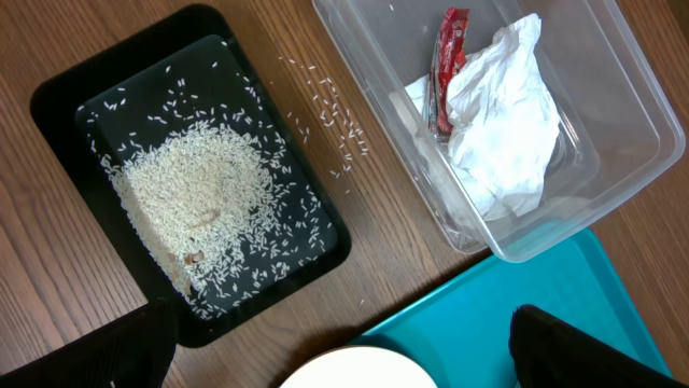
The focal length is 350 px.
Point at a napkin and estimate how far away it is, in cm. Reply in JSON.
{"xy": [506, 128], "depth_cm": 32.7}
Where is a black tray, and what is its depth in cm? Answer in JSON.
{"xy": [54, 92], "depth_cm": 30.6}
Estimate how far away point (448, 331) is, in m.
0.371
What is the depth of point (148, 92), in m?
0.342
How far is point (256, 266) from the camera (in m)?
0.353
